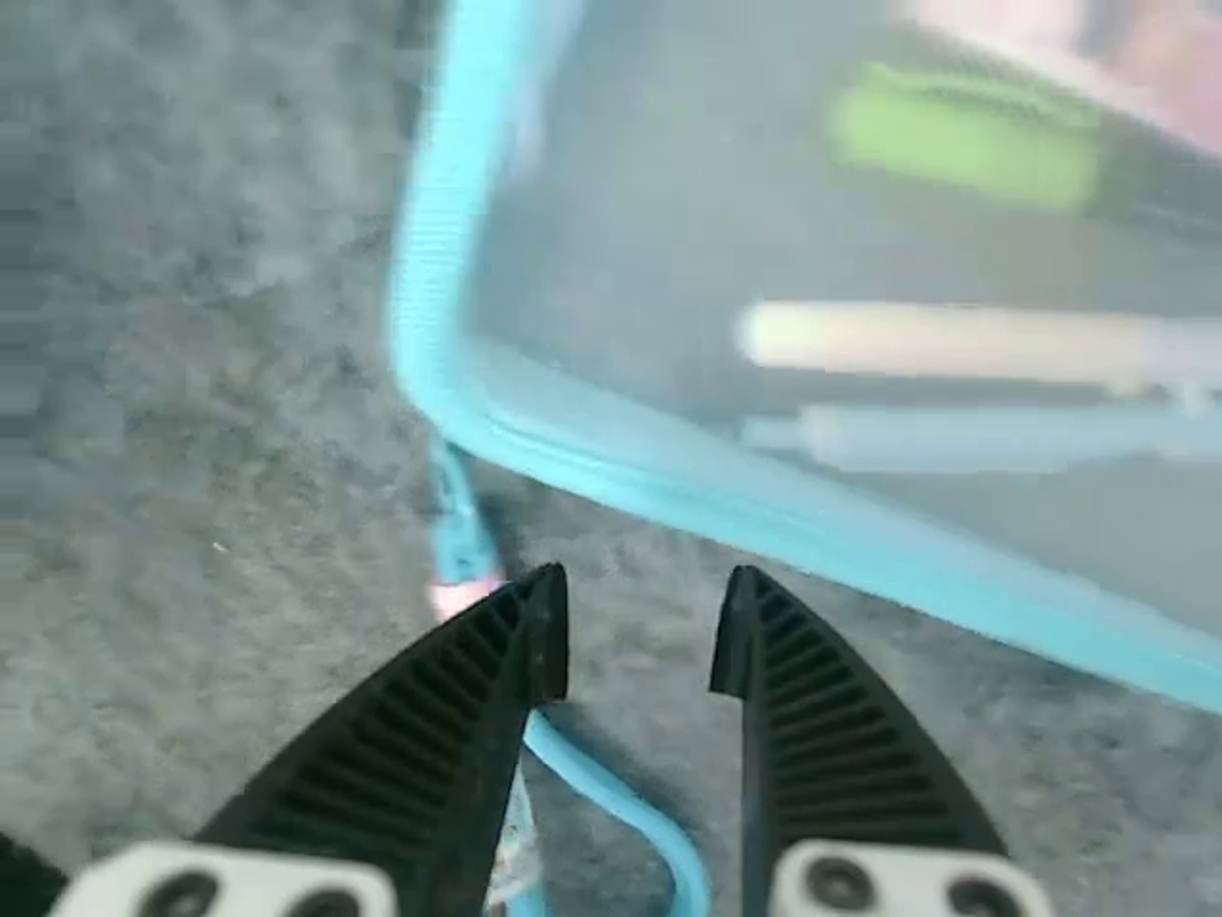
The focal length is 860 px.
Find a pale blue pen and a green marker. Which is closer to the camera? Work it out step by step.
Pale blue pen: pixel (953, 436), depth ≈ 16.4 cm
Green marker: pixel (965, 134), depth ≈ 14.2 cm
Comparison: 14.2 < 16.4
Answer: green marker
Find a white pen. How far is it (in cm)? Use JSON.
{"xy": [953, 339], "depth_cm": 15.6}
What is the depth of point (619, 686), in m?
0.188
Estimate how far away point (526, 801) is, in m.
0.201
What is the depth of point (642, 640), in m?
0.183
